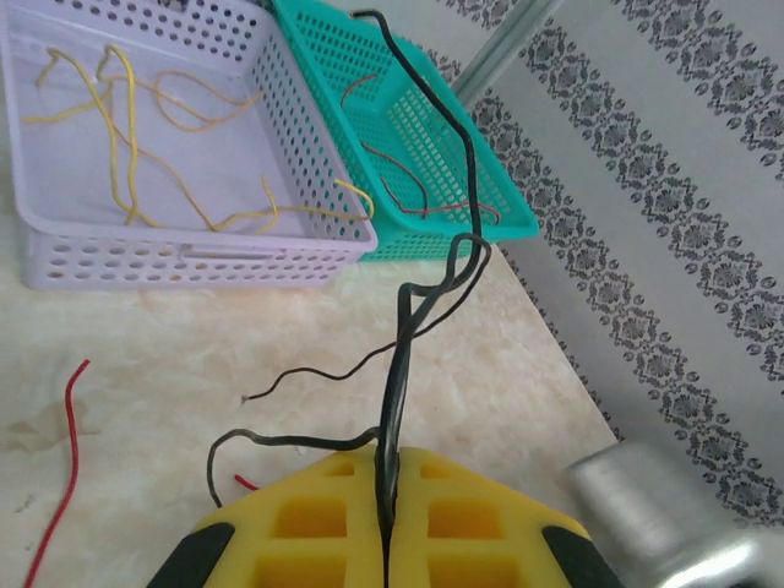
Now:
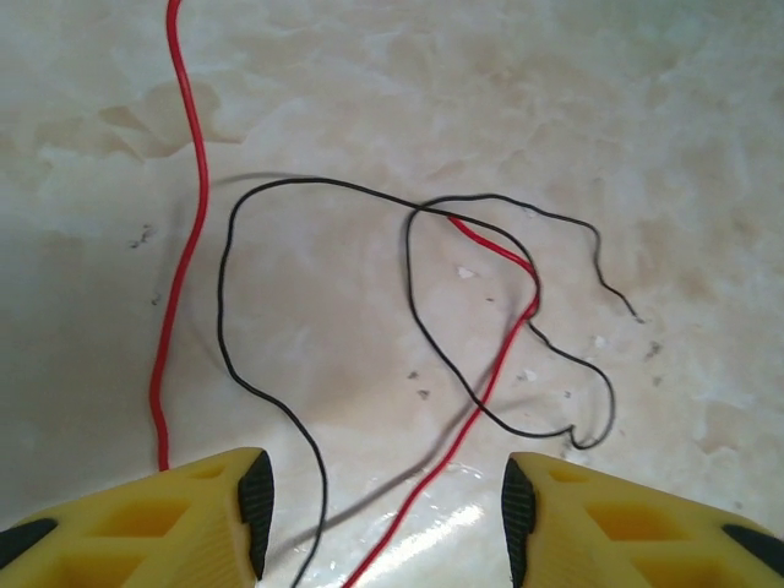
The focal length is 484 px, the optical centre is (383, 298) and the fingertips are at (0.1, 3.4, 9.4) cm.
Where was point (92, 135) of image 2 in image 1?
[2, 442]
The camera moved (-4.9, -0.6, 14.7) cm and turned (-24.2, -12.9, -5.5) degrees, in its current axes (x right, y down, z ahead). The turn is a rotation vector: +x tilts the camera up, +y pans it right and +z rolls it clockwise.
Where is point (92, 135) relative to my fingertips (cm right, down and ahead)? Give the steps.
Match in image 1: (2, 442)
Lens distortion: too large to triangulate
Depth by eye ~ 15.8 cm
Right of the camera ~ -9.7 cm
Down from the camera ~ -5.4 cm
From the fingertips = (right, down, depth) - fingertips = (-9.7, -5.4, 15.8) - (0.1, 3.4, 9.4) = (-9.8, -8.8, 6.4) cm
Would the fingertips close on that exact spot? no
